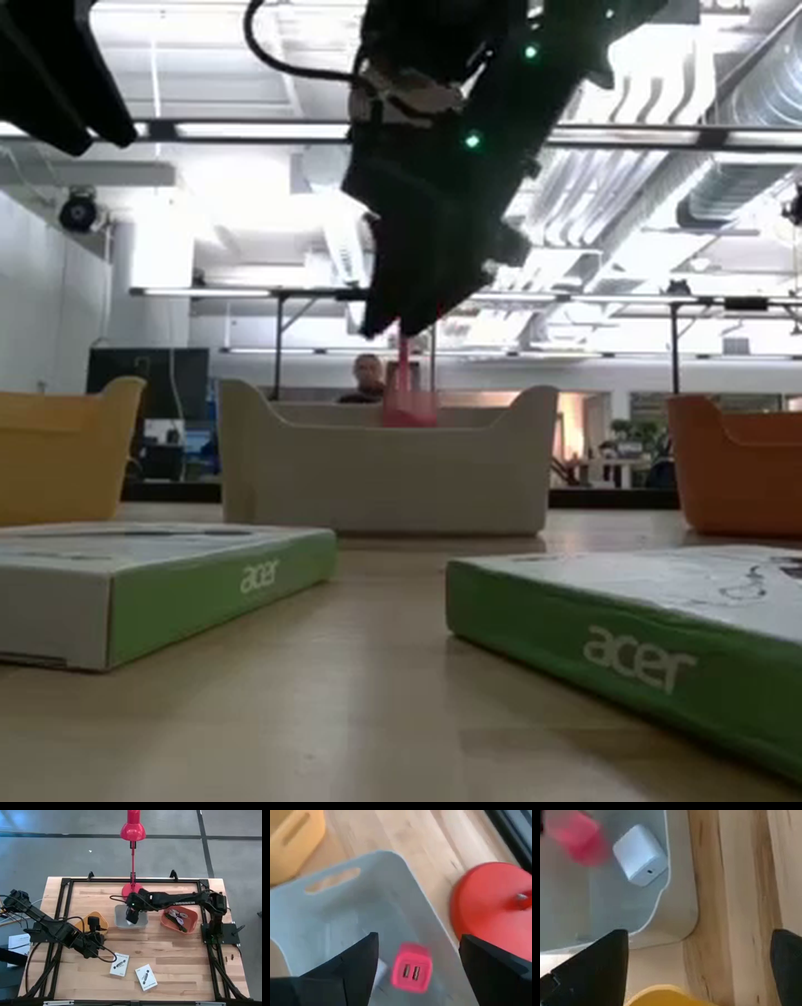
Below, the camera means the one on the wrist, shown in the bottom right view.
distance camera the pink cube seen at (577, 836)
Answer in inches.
15.1 in
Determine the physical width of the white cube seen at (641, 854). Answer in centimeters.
4.2 cm
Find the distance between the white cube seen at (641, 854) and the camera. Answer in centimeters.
32.7 cm
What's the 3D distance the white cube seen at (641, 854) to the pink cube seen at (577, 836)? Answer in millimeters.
98 mm
